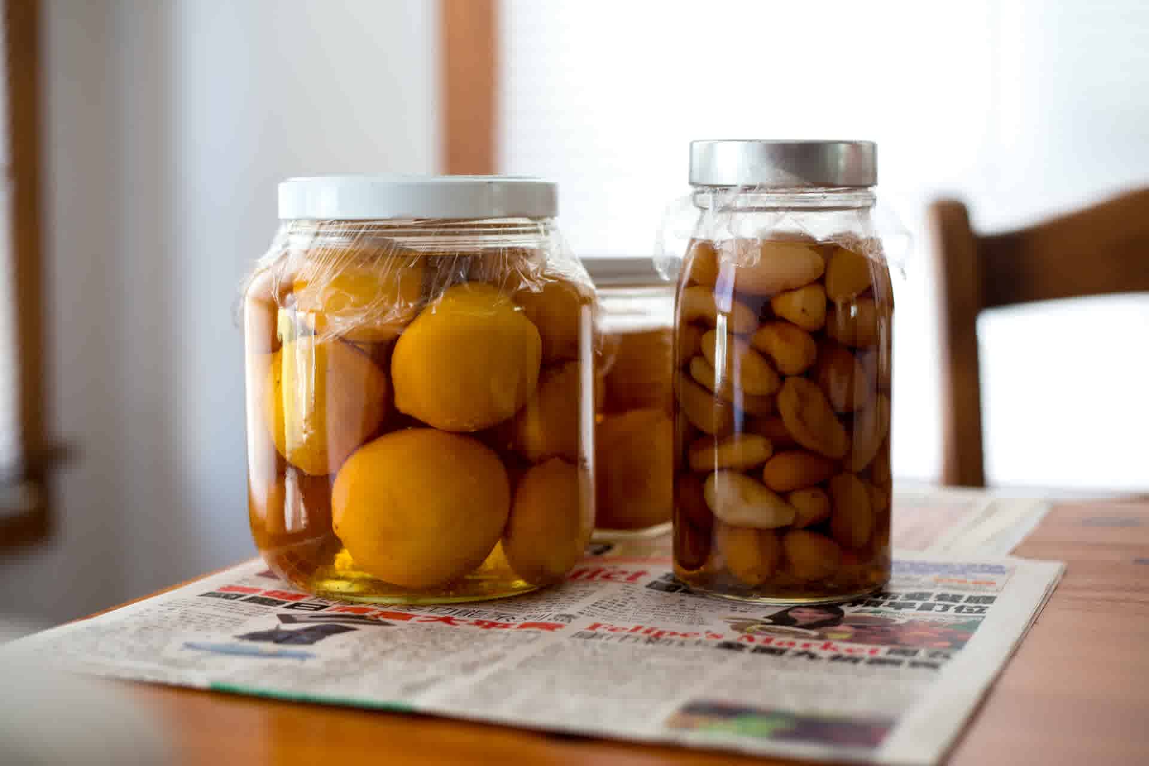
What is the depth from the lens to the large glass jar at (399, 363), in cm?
59.7
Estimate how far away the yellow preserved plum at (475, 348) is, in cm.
57.9
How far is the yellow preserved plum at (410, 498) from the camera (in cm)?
57.8
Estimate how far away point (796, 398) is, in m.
0.60
